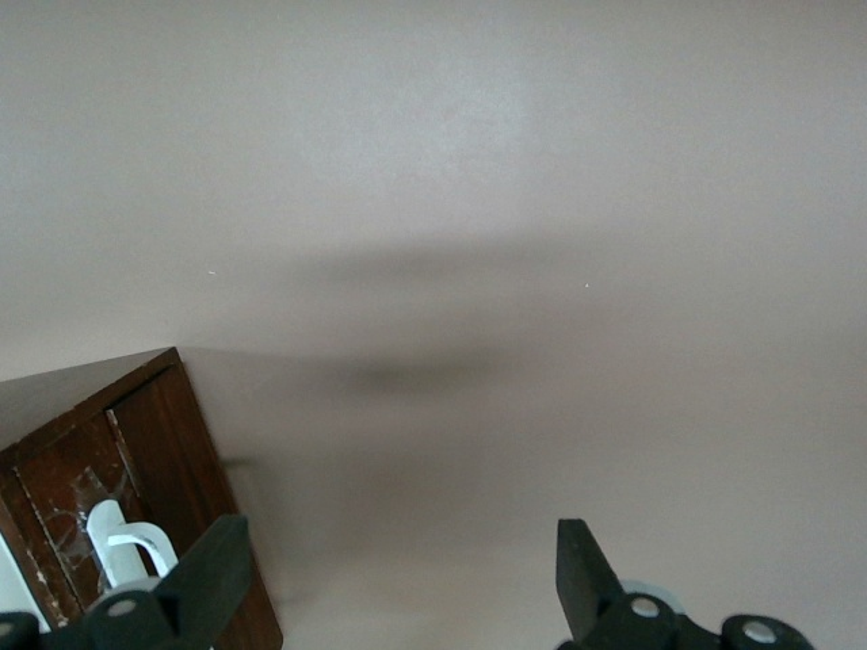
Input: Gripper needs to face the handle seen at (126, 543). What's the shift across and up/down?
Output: left by 196 millimeters / down by 119 millimeters
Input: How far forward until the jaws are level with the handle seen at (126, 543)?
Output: 171 millimeters
